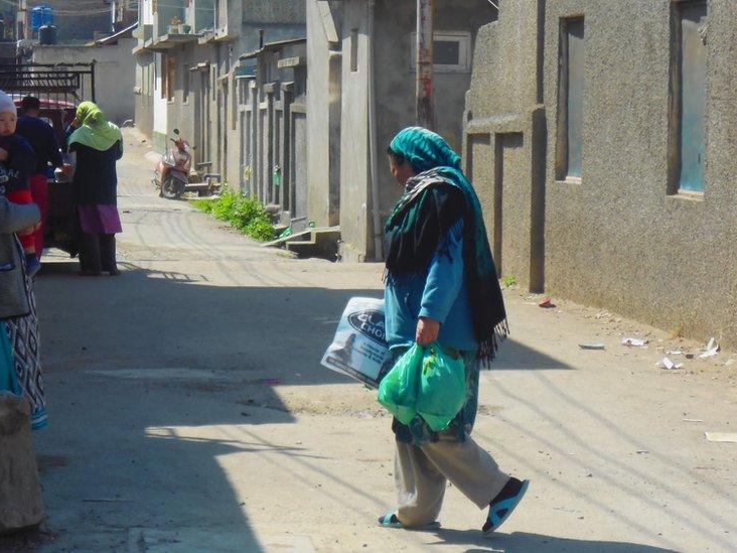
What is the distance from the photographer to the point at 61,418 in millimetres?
7533

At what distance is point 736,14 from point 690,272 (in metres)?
2.00

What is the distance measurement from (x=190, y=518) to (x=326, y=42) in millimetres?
16165

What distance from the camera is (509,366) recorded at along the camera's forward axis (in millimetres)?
9560

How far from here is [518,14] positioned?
46.2 feet

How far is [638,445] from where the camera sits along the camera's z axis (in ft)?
23.8

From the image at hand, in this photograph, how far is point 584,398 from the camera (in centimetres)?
849

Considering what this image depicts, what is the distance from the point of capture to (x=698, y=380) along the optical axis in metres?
9.22

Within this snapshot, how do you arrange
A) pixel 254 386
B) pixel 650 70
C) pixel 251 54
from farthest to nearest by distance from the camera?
pixel 251 54 → pixel 650 70 → pixel 254 386

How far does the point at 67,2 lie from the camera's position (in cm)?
6683

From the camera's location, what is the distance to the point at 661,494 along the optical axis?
6.26m

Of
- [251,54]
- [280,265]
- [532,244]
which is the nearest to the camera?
[532,244]

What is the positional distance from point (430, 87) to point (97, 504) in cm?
985

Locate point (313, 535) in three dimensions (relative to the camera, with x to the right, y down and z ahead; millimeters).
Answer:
(-222, 1047, 5445)

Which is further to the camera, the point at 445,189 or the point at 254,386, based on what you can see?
the point at 254,386

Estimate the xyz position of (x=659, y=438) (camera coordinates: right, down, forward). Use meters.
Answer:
(1.60, 0.89, 7.43)

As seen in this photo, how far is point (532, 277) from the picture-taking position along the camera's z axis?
1381 centimetres

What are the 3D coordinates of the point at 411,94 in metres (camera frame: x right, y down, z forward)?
(0.58, -2.47, 18.24)

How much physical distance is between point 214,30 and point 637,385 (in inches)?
1137

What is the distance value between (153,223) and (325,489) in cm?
2106

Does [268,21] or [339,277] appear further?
[268,21]

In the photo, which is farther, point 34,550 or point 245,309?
point 245,309

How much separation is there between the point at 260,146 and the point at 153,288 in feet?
54.4
